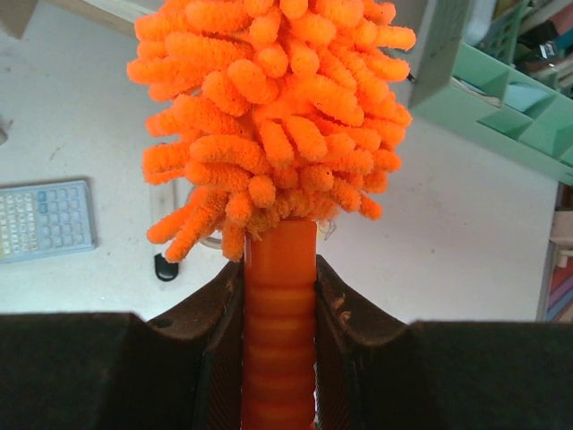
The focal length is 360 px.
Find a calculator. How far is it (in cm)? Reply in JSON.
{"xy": [47, 219], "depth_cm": 38.6}
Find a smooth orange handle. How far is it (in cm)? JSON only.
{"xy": [279, 354], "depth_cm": 10.7}
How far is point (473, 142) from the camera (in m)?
0.554
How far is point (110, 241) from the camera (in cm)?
41.6
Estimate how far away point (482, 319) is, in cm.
53.5
